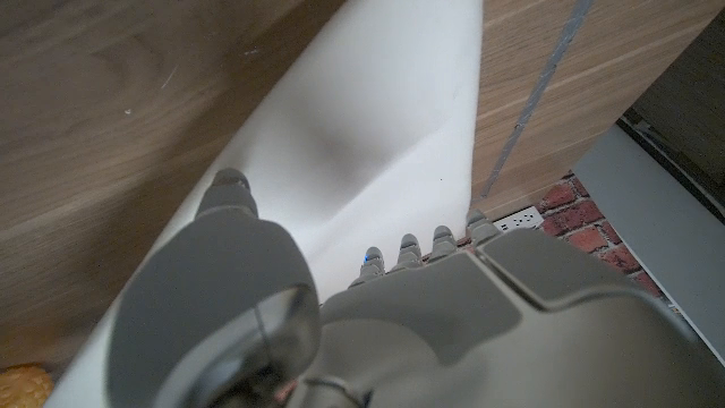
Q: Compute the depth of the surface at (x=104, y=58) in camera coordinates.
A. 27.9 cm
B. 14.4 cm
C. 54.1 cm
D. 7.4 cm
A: B.
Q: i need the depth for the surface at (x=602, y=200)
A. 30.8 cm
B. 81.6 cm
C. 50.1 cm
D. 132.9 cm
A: D.
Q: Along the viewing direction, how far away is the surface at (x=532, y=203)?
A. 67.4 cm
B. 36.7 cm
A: A.
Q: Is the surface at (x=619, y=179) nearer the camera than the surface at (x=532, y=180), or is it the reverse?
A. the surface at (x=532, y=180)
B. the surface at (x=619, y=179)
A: A.
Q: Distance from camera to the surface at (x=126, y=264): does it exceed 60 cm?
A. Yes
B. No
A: B.
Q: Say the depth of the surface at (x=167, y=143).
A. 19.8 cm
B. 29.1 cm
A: A.
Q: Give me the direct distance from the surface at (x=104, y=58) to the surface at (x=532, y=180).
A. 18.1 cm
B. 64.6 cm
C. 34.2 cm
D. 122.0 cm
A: B.
